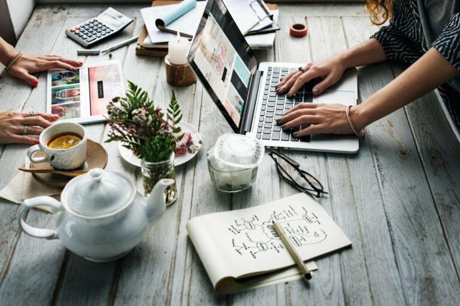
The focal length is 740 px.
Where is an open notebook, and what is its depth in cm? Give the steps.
Location: (259, 243)
Edge pixels: (199, 255), (337, 226)
Size in pixels = √((337 − 199)² + (255 − 226)²) = 141 px
Physical size ≈ 22.3 cm
Distance = focal length × physical size ÷ size in pixels = 740 × 22.3 ÷ 141 = 117.0 cm
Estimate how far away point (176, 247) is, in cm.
117.6
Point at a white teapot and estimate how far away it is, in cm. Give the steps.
Location: (100, 214)
Edge pixels: (20, 225), (165, 206)
Size in pixels = √((165 − 20)² + (225 − 206)²) = 146 px
Physical size ≈ 21.4 cm
Distance = focal length × physical size ÷ size in pixels = 740 × 21.4 ÷ 146 = 108.5 cm
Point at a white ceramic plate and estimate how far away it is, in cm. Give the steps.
Location: (177, 158)
Edge pixels: (123, 158), (200, 140)
Size in pixels = √((200 − 123)² + (158 − 140)²) = 79 px
Physical size ≈ 14.4 cm
Distance = focal length × physical size ÷ size in pixels = 740 × 14.4 ÷ 79 = 134.9 cm
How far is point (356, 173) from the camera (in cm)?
130.8
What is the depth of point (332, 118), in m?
1.36
